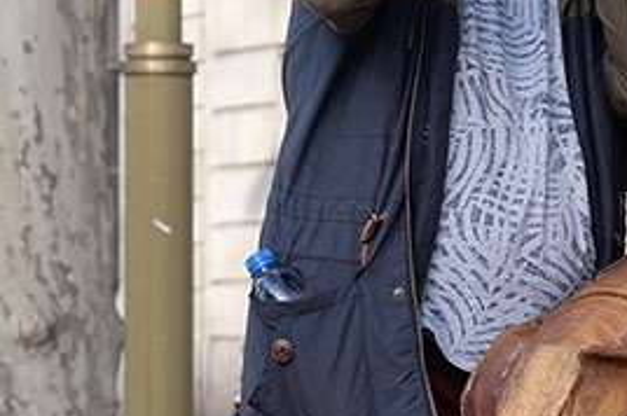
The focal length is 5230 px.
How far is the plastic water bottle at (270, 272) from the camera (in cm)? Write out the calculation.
Edge pixels: (247, 273), (299, 273)
Actual size: about 6.6 cm
Apparent size = 299 - 247 = 52 px
Depth = focal length * actual size / apparent size = 5230 * 6.6 / 52 = 663.8 cm
